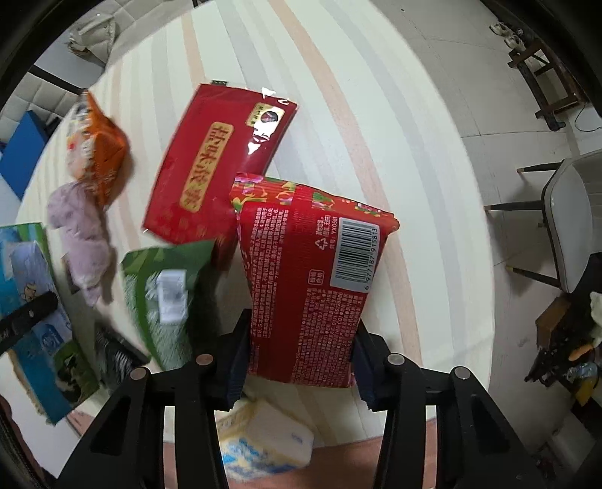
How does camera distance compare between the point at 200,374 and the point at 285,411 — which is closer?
the point at 200,374

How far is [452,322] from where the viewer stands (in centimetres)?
13.6

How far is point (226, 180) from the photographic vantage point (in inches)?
4.99

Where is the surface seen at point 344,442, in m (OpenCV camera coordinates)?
(0.043, 0.177, 0.163)

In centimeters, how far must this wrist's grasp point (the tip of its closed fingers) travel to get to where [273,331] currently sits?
3.8

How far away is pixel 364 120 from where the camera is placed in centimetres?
12.4

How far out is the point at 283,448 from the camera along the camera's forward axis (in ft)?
0.413

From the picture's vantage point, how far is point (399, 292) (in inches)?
5.41

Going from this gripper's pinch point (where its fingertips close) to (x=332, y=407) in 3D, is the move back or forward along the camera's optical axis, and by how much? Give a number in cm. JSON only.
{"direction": "forward", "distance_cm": 2.7}

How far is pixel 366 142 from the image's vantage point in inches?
4.96

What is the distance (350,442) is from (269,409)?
0.303ft

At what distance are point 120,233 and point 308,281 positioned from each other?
0.563 ft

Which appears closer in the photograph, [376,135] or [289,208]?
[289,208]

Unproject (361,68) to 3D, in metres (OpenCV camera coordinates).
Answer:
(0.042, -0.128, 0.117)

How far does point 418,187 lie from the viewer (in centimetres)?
12.6

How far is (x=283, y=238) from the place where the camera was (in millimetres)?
84

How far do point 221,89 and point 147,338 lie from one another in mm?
166

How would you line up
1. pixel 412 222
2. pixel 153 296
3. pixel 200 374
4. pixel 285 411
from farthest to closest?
1. pixel 285 411
2. pixel 412 222
3. pixel 153 296
4. pixel 200 374

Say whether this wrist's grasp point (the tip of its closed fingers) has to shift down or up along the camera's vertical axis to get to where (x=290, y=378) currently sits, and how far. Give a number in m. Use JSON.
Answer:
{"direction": "down", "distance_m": 0.023}

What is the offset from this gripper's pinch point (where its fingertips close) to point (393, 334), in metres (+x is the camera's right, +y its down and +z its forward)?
(0.063, 0.018, 0.013)

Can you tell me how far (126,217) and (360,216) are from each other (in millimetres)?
179

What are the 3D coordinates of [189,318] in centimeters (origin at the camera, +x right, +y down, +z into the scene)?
(-5.9, 3.4, 11.2)

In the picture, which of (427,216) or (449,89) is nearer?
(427,216)

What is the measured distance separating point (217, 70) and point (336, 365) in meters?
0.209

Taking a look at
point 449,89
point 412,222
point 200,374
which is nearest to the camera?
point 200,374

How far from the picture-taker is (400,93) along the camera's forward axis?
0.117m
